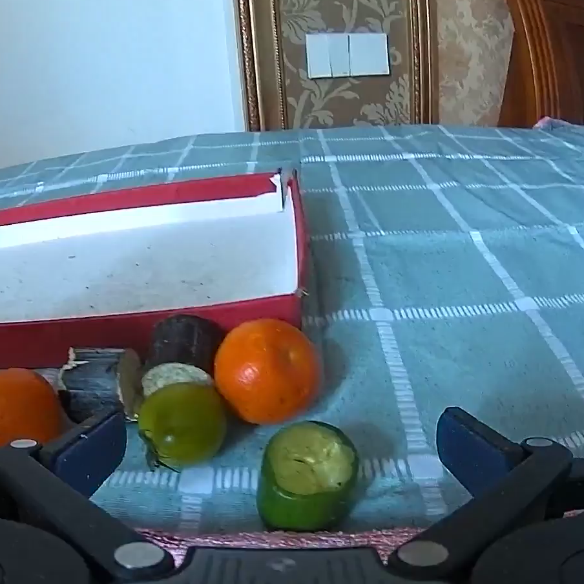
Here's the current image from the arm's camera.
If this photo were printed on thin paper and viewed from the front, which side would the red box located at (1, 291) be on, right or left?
left
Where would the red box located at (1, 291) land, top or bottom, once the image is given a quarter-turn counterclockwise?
bottom
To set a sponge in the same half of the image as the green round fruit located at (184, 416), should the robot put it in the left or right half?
left
